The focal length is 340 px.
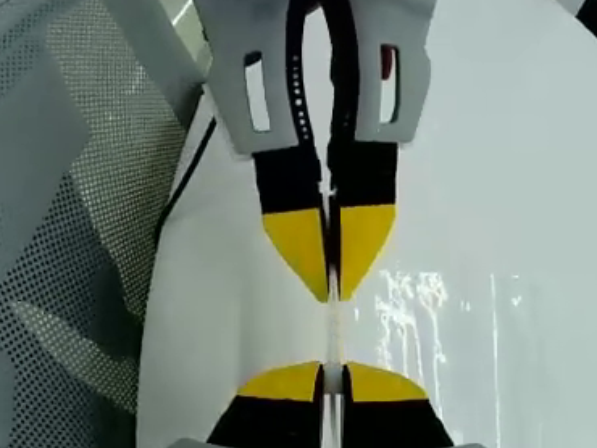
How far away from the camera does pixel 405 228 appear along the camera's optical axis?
24.0 cm

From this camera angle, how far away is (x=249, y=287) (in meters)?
0.21

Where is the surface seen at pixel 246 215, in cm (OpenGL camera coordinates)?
(-3.6, 0.6, -23.0)

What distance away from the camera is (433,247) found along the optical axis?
0.23 meters

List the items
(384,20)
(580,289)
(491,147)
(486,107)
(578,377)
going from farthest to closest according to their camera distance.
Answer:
(486,107) → (491,147) → (580,289) → (578,377) → (384,20)

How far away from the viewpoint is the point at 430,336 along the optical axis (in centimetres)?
20.1

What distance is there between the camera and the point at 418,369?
7.47 inches

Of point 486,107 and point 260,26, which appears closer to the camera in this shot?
point 260,26

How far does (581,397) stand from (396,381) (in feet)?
0.78

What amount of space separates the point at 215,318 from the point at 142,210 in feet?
0.34

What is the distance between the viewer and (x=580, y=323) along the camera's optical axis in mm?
212

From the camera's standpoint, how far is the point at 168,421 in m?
0.16

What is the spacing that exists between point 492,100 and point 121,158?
40.1 cm

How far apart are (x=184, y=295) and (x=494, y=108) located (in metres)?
0.38

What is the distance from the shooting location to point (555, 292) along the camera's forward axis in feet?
0.74

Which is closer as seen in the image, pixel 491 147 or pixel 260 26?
pixel 260 26

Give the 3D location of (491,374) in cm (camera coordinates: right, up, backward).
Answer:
(12.8, -10.6, -18.9)
